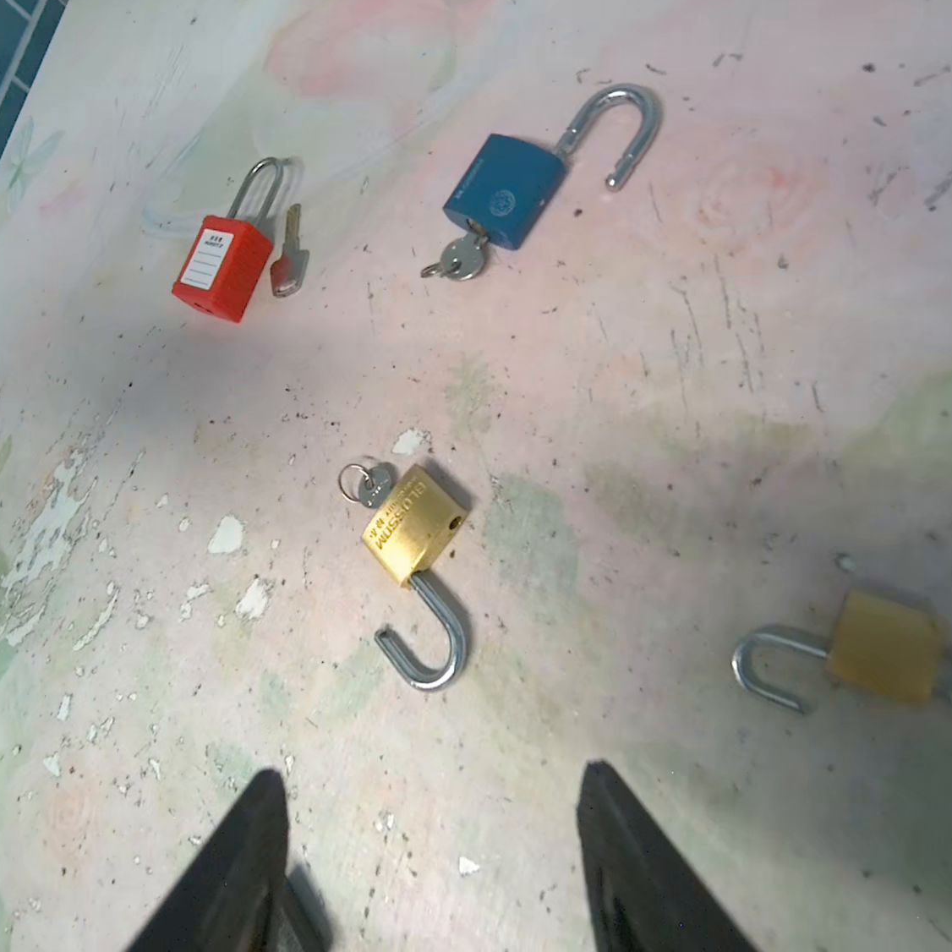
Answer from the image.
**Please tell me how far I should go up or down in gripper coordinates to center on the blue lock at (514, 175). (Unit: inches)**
up 3.3 inches

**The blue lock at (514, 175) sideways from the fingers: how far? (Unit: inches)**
right 1.5 inches

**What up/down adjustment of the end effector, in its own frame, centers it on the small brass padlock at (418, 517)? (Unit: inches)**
down 0.8 inches

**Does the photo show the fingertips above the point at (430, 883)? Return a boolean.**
true

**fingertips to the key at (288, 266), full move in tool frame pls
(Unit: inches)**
left 2.6 inches, then up 1.6 inches, then forward 9.7 inches

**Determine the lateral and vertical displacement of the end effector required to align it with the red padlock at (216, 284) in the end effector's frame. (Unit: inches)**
left 4.0 inches, then up 1.4 inches

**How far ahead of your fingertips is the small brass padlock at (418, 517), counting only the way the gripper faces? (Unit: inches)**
4.6 inches

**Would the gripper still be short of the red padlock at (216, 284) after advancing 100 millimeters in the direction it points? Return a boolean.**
true

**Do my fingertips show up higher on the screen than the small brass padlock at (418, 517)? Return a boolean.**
false

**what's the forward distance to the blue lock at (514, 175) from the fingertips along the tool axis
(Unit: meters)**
0.185 meters

